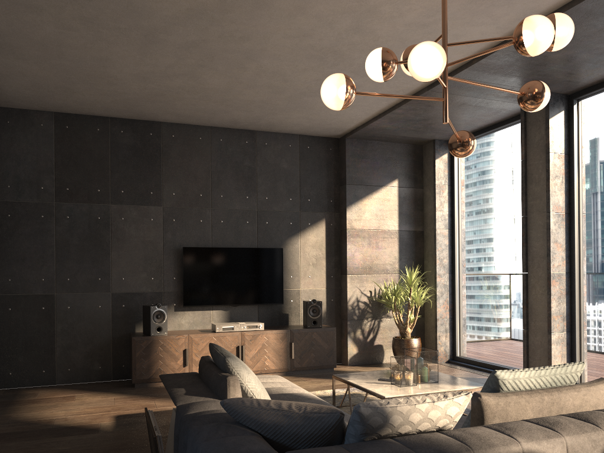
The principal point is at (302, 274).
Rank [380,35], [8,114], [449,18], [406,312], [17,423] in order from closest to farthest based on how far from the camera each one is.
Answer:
[449,18] → [380,35] → [17,423] → [8,114] → [406,312]

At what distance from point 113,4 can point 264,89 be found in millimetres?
1878

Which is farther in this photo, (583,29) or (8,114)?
(8,114)

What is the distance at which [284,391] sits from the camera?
12.1 feet

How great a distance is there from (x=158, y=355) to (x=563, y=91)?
5000 millimetres

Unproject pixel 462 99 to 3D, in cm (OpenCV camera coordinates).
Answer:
(166, -181, 541)

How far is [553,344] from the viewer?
520cm

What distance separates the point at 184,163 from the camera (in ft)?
20.7

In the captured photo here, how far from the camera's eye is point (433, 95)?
5.28 metres

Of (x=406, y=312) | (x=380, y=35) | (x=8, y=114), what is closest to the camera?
(x=380, y=35)

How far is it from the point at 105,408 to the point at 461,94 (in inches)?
181

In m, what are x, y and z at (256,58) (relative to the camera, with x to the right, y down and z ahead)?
(-0.39, -1.84, 4.45)

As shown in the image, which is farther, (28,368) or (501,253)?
(501,253)

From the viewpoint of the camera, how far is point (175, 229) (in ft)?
20.6

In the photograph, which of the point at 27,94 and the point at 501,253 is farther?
the point at 501,253

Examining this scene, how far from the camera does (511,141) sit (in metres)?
6.09

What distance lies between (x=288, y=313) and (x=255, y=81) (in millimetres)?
2991

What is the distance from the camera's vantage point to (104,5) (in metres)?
3.55

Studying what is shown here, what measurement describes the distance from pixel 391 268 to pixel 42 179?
4.43m

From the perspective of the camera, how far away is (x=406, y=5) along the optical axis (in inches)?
142

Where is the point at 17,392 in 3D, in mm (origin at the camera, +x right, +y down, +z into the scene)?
(-2983, 1240, 5460)

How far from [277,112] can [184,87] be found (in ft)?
3.92

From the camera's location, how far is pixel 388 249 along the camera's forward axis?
23.3ft
